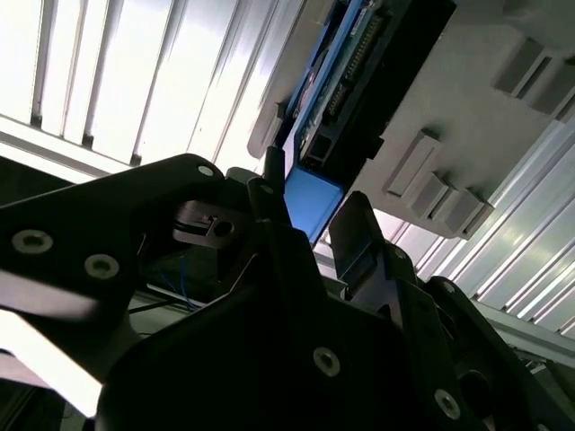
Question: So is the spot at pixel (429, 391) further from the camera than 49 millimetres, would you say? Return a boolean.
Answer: true

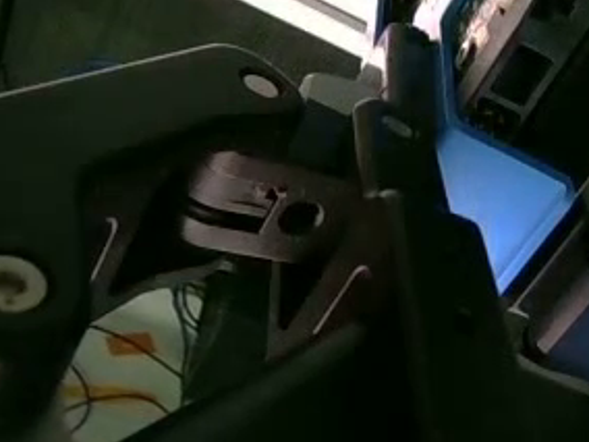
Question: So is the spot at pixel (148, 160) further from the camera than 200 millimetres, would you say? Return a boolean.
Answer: false

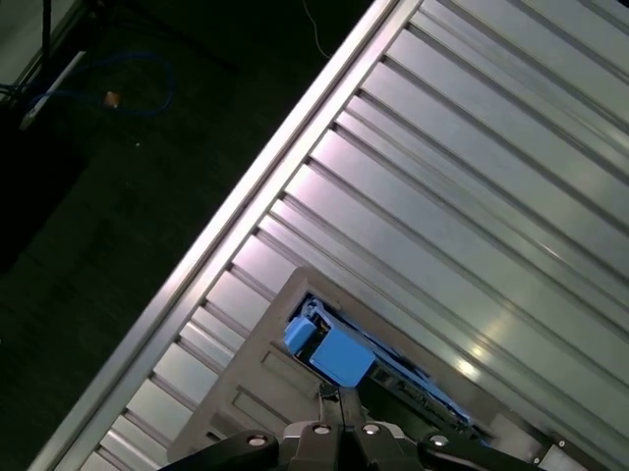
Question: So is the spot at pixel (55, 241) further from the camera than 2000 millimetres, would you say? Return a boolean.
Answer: false

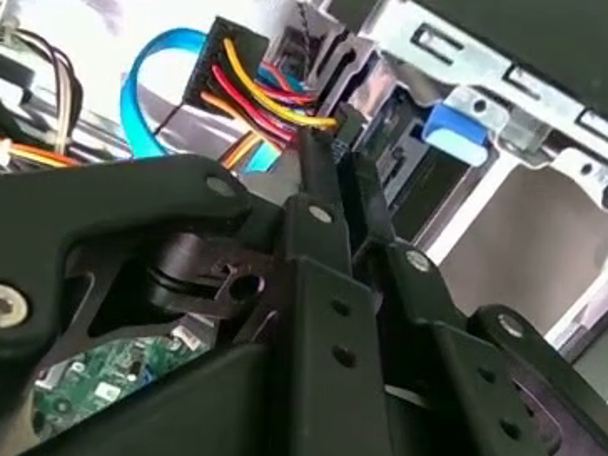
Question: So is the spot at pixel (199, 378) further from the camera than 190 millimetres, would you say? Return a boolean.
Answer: false

